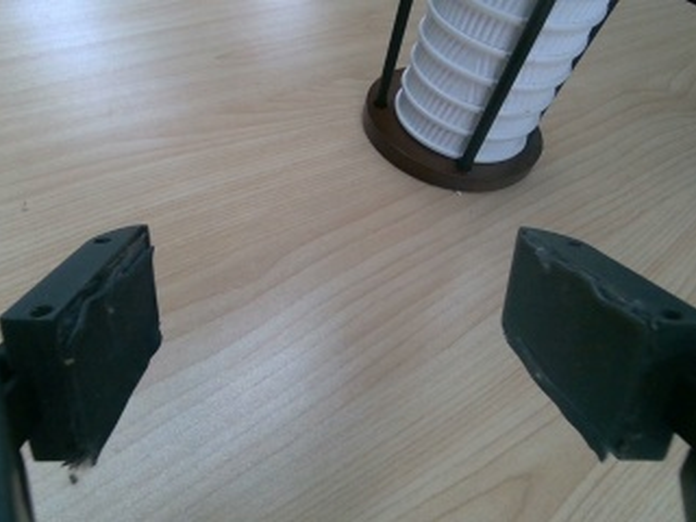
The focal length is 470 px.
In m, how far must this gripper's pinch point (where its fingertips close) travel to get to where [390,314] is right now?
0.102

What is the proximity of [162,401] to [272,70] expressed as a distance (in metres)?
0.226

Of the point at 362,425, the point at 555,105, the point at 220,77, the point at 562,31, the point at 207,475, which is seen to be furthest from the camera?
the point at 555,105

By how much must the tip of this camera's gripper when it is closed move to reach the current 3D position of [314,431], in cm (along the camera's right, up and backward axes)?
(-1.2, -6.1, -6.0)

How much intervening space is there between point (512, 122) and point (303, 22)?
7.49 inches

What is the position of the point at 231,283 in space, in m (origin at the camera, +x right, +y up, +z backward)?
(-0.051, -0.010, -0.203)

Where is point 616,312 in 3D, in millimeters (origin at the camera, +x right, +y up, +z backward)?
(42, -8, -79)

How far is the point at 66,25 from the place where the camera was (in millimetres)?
298

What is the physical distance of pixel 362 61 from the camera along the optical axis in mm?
332

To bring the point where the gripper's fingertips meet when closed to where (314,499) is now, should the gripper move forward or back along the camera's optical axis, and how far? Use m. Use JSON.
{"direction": "forward", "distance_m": 0.047}

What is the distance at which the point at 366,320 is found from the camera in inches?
8.10

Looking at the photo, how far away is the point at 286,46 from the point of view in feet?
1.075

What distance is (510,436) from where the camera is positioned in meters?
0.188

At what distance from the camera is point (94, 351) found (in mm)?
74

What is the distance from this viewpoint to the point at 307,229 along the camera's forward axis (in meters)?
0.230

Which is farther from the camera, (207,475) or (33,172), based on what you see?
(33,172)

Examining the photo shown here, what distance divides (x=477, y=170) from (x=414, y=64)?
69 mm

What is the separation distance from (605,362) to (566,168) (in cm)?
24.7

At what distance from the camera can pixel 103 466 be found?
0.493ft

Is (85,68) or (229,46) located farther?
(229,46)

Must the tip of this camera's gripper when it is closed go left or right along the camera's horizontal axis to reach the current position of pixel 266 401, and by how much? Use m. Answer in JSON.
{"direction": "left", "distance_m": 0.030}

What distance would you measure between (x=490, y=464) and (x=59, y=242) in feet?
0.654

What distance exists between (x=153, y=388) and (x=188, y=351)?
0.062 feet

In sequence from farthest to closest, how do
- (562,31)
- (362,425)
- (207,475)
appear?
1. (562,31)
2. (362,425)
3. (207,475)

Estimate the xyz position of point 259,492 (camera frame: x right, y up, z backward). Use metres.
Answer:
(-0.030, -0.078, -0.156)

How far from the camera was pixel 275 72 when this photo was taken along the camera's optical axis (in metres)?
0.306

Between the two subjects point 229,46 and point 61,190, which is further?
point 229,46
